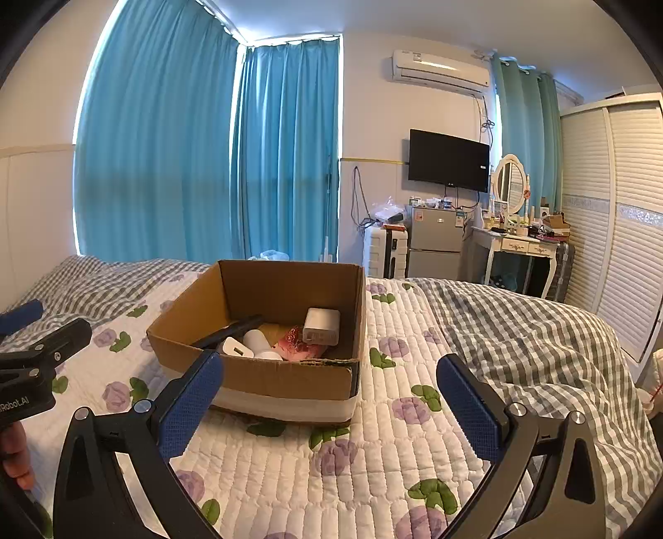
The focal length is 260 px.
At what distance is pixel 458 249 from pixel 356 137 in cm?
121.0

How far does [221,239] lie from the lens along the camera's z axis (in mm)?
1962

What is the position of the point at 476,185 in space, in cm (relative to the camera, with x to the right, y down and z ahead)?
(122.2, -78.9, 180.1)

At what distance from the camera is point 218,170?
176.6 cm

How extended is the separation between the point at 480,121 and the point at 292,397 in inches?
98.20

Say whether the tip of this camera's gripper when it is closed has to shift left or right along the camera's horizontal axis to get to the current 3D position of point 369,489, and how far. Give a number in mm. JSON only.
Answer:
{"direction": "right", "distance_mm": 32}

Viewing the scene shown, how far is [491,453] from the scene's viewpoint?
5.3cm

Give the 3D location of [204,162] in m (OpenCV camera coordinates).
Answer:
(-0.909, -0.840, 1.546)

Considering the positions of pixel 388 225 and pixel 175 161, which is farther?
pixel 388 225

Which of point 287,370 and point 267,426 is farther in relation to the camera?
point 267,426

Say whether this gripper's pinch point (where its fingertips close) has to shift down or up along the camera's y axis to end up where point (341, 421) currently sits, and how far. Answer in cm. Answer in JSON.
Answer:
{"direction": "down", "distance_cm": 10.8}

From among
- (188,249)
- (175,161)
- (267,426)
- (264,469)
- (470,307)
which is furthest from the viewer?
(188,249)

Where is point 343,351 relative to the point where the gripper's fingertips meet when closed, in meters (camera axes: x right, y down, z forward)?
(0.016, 0.063, 0.213)

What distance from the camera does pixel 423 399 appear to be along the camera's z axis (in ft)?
0.858

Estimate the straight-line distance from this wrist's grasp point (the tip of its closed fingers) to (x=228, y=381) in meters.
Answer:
0.133

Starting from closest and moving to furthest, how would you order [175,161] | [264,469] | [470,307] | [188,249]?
[264,469] → [470,307] → [175,161] → [188,249]

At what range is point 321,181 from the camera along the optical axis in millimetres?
2089

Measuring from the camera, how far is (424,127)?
1759 millimetres

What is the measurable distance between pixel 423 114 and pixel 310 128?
0.977m

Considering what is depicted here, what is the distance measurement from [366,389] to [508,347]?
0.212 metres

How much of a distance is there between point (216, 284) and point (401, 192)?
6.240 ft

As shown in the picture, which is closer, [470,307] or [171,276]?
[470,307]

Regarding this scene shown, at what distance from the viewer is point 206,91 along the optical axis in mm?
1343

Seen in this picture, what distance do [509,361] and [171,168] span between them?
5.571 feet

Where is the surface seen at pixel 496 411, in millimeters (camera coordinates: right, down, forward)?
(51, 41, 59)

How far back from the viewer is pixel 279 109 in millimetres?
1884

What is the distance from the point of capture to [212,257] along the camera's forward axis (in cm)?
182.1
